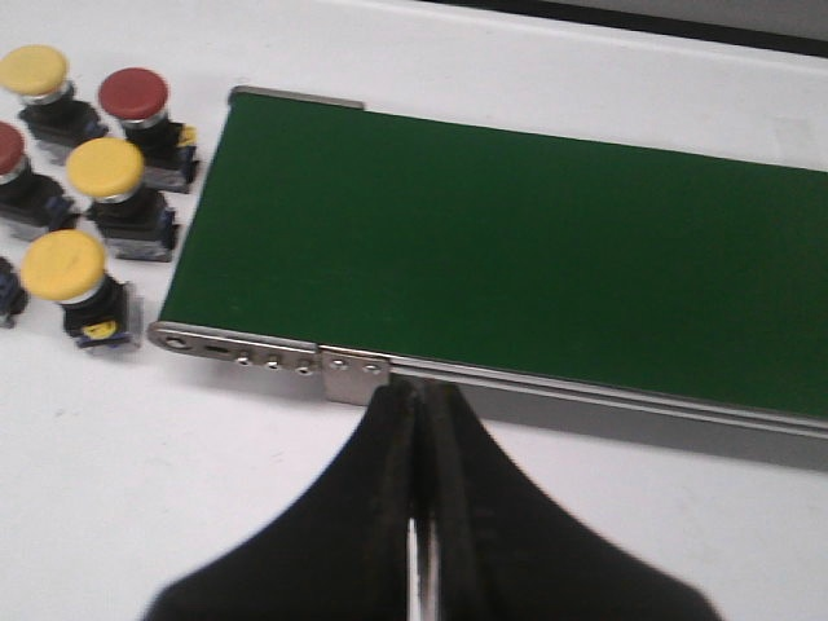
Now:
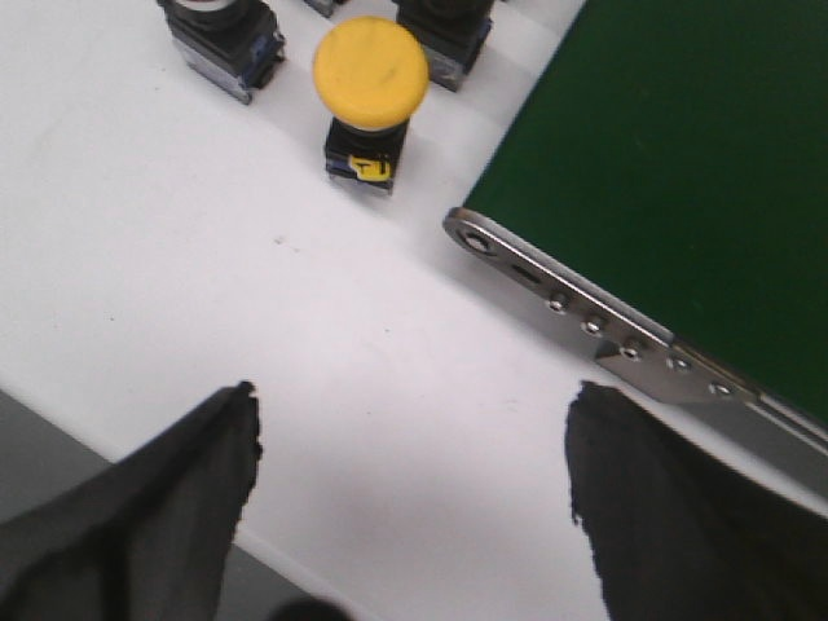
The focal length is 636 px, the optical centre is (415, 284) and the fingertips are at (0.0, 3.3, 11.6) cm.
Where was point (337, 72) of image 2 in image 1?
[37, 272]
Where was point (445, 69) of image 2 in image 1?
[153, 249]
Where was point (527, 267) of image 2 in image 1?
[212, 343]
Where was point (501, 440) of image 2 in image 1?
[277, 486]
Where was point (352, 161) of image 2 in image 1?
[86, 329]
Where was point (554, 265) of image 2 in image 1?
[222, 333]
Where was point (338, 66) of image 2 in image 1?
[37, 269]
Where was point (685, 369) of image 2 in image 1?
[343, 365]
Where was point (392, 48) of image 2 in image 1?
[71, 244]
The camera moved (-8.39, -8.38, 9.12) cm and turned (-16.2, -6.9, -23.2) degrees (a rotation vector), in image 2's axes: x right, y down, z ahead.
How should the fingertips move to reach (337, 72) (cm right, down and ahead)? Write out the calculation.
Same point in image 1: (37, 272)
Lens distortion: small
Without the rotation = (37, 272) rotated by (16.2, 6.9, 23.2) degrees = (180, -42)
Shift in x = 180 - 337 = -157 px
Pixels from centre = 180 - 415 = -235 px
Depth = (focal length × move right - pixels from centre × move ahead) / shift = (636 × (-8.39) - (-235) × 9.12) / (-157) = (-5336.04 - (-2143.2)) / (-157) = -3192.84 / (-157) = 20.3 cm
Right of the camera = (x - centre x) × depth / focal length = (337 - 415) × 20.3 / 636 = -2.5 cm
Down from the camera = (y - centre y) × depth / focal length = (72 - 284) × 20.3 / 636 = -6.8 cm
Offset = (right, down, depth) - fingertips = (-2.5, -6.8, 20.3) - (0.0, 3.3, 11.6) = (-2.5, -10.1, 8.7) cm
Between the fingers? no
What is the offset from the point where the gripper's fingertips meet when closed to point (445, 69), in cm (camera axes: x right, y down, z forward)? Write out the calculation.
Same point in image 1: (153, 249)
Lens distortion: small
Without the rotation = (153, 249) rotated by (16.2, 6.9, 23.2) degrees = (293, -21)
Shift in x = 293 - 445 = -152 px
Pixels from centre = 293 - 415 = -122 px
Depth = (focal length × move right - pixels from centre × move ahead) / shift = (636 × (-8.39) - (-122) × 9.12) / (-152) = (-5336.04 - (-1112.64)) / (-152) = -4223.4 / (-152) = 27.8 cm
Right of the camera = (x - centre x) × depth / focal length = (445 - 415) × 27.8 / 636 = 1.3 cm
Down from the camera = (y - centre y) × depth / focal length = (69 - 284) × 27.8 / 636 = -9.4 cm
Offset = (right, down, depth) - fingertips = (1.3, -9.4, 27.8) - (0.0, 3.3, 11.6) = (1.3, -12.7, 16.2) cm
Between the fingers? no
